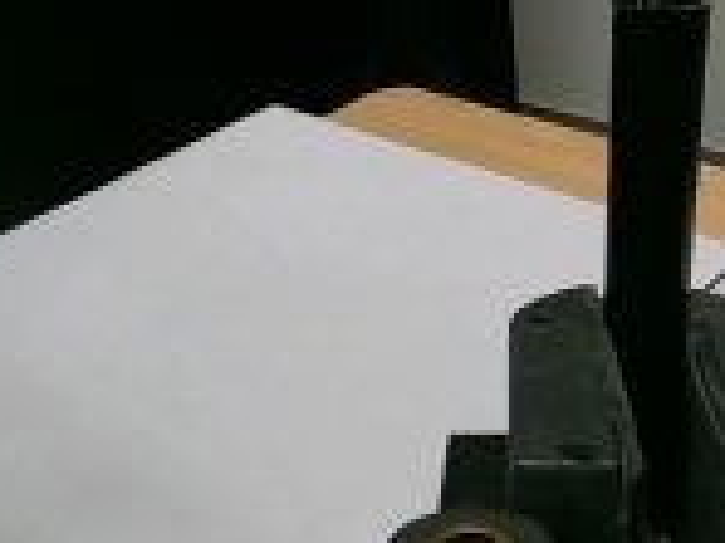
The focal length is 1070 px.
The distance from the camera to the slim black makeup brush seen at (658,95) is 74 mm.
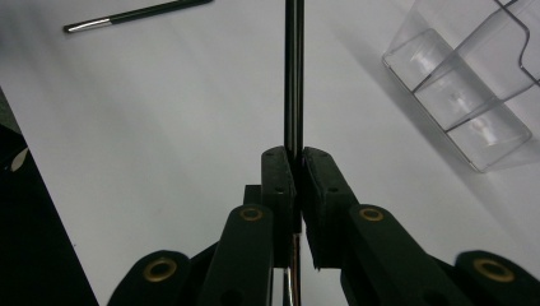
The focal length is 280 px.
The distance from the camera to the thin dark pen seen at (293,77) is 86 mm.
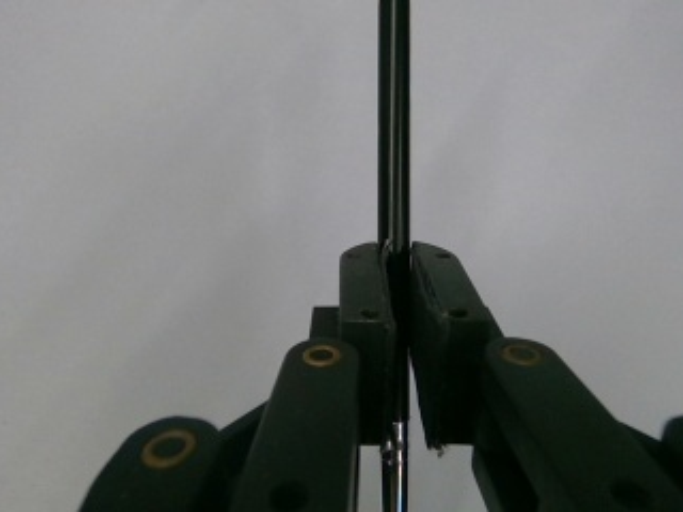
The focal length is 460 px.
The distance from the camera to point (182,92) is 201 mm.
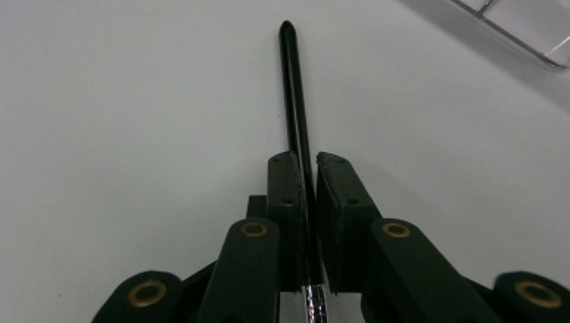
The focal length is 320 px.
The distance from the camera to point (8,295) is 99 mm.
